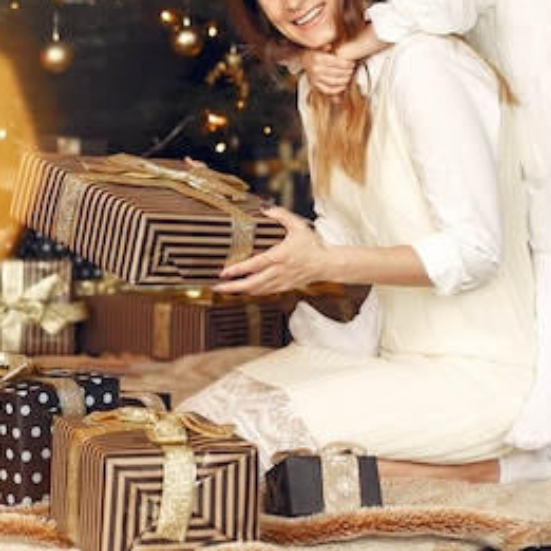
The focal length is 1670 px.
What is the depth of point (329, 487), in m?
2.297
